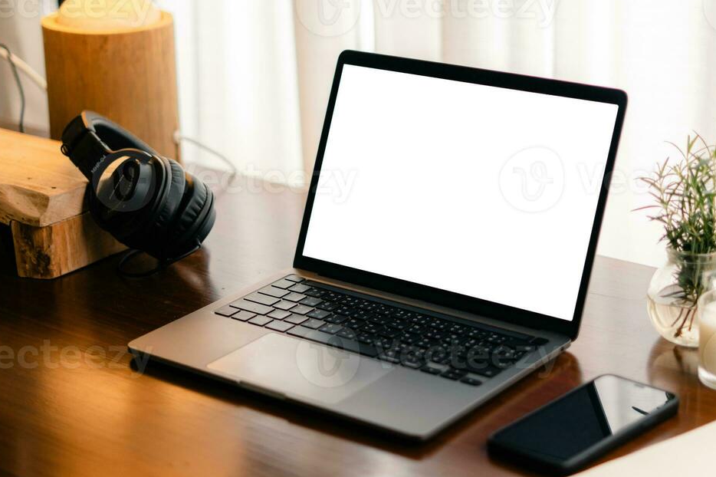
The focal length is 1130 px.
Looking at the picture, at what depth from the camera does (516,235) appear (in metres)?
1.00

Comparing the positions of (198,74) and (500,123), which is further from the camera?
(198,74)

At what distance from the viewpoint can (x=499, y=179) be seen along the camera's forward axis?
40.0 inches

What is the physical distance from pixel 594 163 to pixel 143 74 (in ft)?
2.34

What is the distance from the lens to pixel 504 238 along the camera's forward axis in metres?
1.01

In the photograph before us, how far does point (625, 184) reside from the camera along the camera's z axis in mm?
1778

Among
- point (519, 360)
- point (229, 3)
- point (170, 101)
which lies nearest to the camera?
point (519, 360)

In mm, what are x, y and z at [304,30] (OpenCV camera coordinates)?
(-99, -388, 2091)

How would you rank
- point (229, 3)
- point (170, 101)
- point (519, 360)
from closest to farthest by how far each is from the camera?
point (519, 360) < point (170, 101) < point (229, 3)

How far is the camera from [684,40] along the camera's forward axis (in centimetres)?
166

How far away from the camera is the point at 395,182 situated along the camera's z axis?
3.54ft

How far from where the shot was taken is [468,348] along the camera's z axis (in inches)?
38.0

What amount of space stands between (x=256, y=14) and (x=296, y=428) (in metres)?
1.48

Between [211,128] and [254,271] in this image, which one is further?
[211,128]

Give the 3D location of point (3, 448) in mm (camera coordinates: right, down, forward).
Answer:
(-273, 161, 880)

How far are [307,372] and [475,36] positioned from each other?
1.03 metres

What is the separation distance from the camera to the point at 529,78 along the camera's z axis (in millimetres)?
1006

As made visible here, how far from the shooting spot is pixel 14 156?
1.32 metres

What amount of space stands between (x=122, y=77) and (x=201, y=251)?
0.32 m

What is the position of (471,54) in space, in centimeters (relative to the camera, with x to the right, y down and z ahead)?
(19, -30, 186)

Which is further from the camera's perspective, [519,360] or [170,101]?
[170,101]

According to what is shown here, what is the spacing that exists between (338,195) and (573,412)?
359mm

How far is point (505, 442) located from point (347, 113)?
421 millimetres
